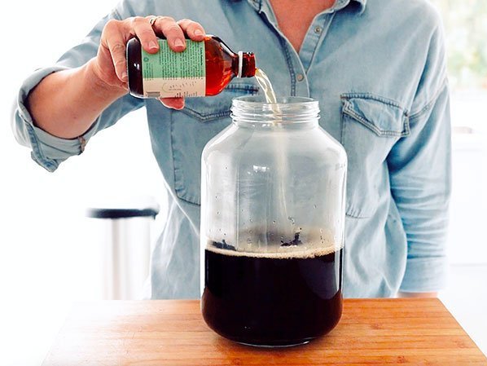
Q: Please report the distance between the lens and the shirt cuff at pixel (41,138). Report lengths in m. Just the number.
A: 1.414
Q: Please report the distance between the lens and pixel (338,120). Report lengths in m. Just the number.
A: 1.504
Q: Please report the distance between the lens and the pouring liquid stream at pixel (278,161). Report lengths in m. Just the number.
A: 1.180
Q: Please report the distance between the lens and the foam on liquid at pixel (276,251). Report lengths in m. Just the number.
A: 1.149
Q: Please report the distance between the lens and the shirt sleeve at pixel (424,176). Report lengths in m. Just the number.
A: 1.620
